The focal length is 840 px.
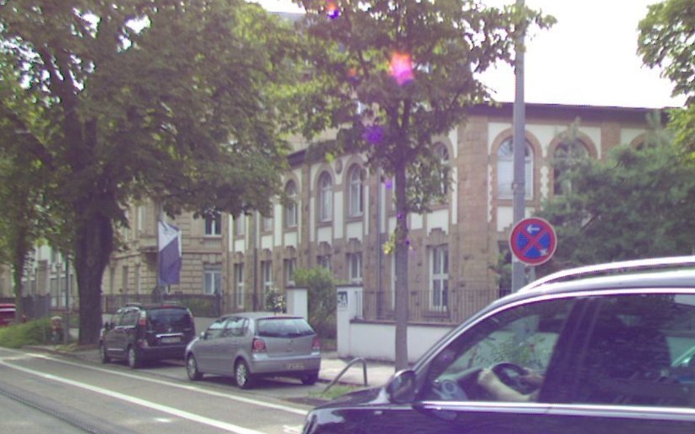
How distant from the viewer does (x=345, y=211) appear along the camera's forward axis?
34682mm

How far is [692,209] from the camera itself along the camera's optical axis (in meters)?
20.4

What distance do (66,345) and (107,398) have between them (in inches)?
818

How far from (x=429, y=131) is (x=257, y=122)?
42.8 ft

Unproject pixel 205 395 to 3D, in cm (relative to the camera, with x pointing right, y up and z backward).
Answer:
(-256, -318, -1543)

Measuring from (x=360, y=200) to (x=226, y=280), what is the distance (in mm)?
12885

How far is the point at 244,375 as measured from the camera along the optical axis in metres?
16.3

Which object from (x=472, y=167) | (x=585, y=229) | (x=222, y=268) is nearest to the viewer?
(x=585, y=229)

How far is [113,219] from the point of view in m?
27.8

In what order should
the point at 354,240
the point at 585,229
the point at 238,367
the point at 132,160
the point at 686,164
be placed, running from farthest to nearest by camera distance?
the point at 354,240 > the point at 132,160 > the point at 686,164 > the point at 585,229 > the point at 238,367

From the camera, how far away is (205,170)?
26449 mm

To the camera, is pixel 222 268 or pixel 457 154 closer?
pixel 457 154

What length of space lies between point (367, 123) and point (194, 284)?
40.9 meters

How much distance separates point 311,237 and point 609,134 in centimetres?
1411

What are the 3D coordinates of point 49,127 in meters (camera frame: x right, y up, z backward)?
(-9.21, 2.63, -27.52)

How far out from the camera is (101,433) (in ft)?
34.0

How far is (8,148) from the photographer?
29254mm

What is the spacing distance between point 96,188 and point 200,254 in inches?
1028

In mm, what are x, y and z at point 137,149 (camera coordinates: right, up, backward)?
(-5849, 1822, -24579)

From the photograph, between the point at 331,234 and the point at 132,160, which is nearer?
the point at 132,160

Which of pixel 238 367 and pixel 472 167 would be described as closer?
pixel 238 367

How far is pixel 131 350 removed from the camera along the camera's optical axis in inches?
871

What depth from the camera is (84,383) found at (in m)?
17.8
